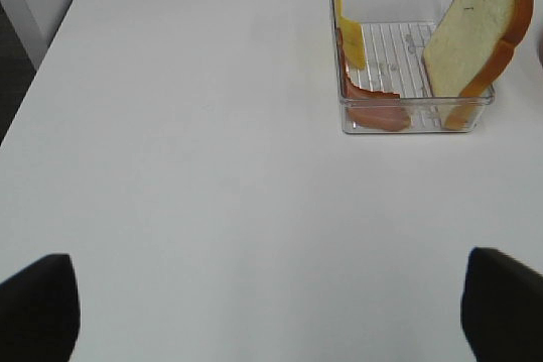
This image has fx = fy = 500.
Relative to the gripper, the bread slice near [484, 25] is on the right.
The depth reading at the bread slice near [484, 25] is 0.423 m.
